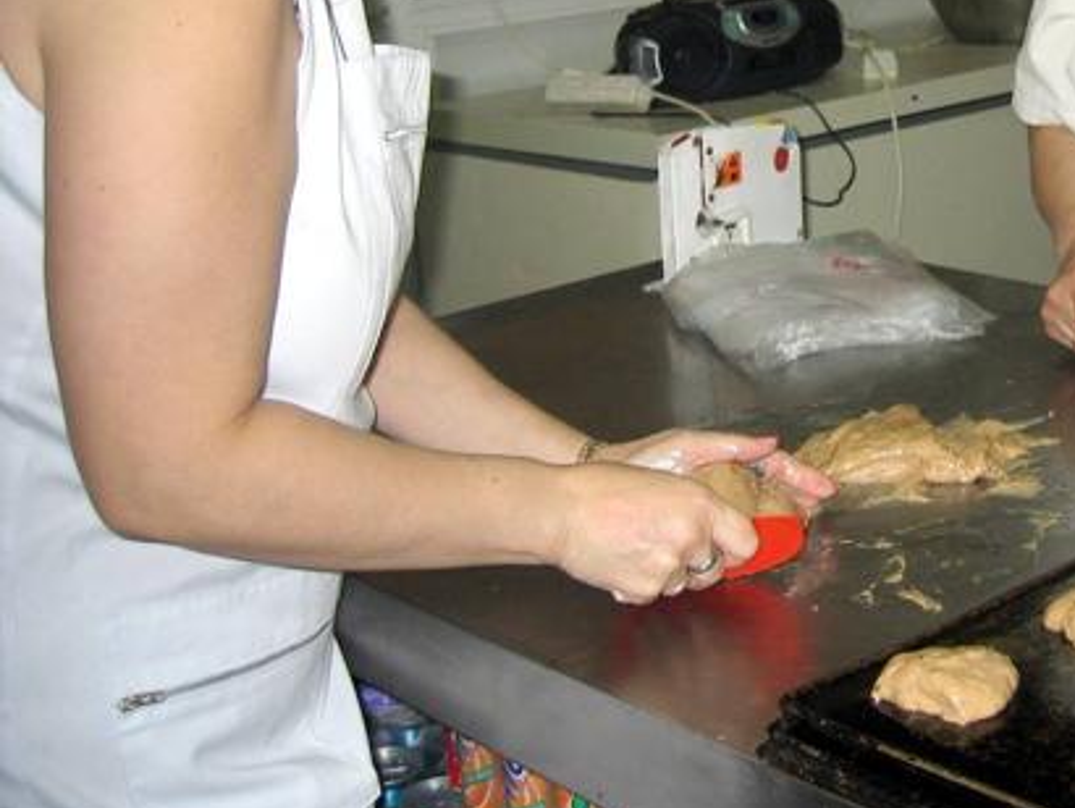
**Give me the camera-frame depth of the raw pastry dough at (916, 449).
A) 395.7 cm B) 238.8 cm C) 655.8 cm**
B

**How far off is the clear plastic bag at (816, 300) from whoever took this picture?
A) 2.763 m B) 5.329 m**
A

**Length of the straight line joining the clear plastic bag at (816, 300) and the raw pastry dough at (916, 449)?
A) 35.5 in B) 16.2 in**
B

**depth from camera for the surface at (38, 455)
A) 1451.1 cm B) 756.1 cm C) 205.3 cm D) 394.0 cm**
C

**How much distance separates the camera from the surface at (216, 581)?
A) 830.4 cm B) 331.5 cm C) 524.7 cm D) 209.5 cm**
D

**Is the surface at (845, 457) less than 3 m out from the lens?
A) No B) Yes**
B

